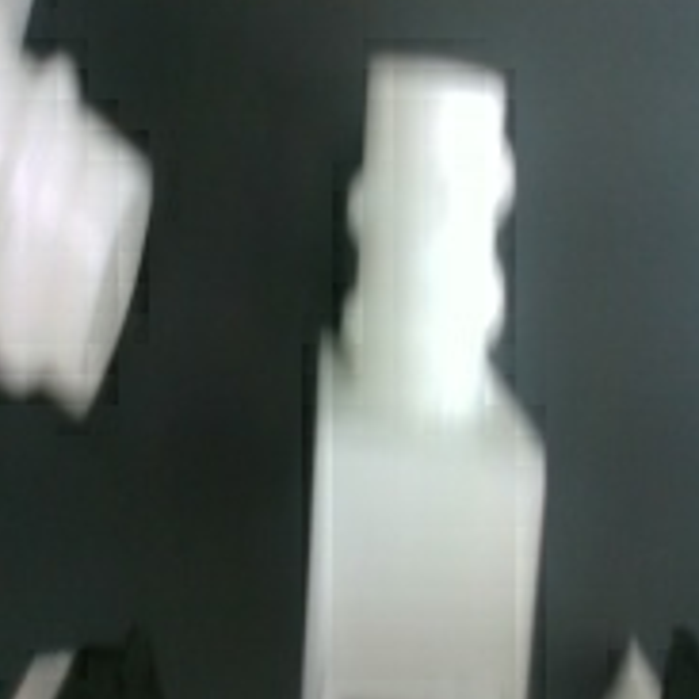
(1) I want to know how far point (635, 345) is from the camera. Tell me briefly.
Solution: The camera is 11.2cm from point (635, 345).
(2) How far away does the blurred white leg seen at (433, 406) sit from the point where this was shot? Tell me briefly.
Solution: About 8.7cm.
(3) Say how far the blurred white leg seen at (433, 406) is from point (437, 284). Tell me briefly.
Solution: About 1.0cm, straight-line.
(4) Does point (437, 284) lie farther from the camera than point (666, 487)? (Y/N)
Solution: N
